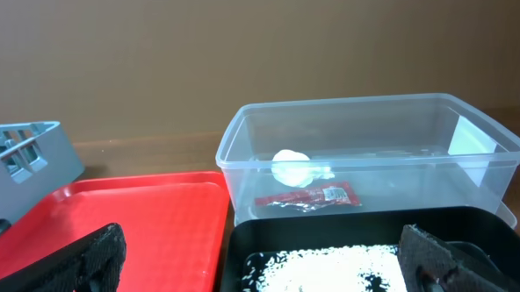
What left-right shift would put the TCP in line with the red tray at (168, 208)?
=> Left 5.4 in
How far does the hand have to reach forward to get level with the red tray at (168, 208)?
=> 10.0 in
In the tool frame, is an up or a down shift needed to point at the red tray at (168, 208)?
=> Down
